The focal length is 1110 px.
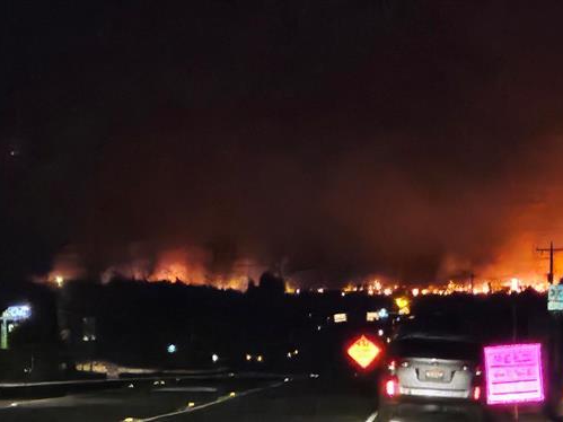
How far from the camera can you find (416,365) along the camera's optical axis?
73.9 feet

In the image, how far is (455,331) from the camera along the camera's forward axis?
27.7 meters

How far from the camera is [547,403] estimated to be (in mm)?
24602

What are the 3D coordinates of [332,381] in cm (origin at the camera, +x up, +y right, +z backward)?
(-669, 199, -4330)

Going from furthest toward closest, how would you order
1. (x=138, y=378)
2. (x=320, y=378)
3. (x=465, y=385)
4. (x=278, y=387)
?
(x=138, y=378) > (x=320, y=378) > (x=278, y=387) > (x=465, y=385)

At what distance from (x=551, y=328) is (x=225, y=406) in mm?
9388

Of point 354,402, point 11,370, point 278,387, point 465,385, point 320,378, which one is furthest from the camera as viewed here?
point 11,370

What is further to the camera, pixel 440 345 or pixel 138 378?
pixel 138 378

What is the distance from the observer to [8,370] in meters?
75.6

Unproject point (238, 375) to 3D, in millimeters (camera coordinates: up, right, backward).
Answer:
(-9602, -2503, -64878)

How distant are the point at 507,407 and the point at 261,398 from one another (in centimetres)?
734

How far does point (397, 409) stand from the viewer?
22773mm

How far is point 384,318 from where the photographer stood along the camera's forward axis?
53951 mm

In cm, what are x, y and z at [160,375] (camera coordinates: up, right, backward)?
(-1081, -794, -7320)

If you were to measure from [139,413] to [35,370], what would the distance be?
168 ft

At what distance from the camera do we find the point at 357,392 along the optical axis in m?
34.8

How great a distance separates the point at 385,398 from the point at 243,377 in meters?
35.4

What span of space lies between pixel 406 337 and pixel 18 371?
184 ft

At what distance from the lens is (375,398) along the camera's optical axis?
3113 centimetres

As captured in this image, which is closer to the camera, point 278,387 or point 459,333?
point 459,333

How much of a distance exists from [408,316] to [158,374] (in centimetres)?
3731

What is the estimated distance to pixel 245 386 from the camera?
137 ft

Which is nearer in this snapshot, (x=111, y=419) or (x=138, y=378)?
(x=111, y=419)
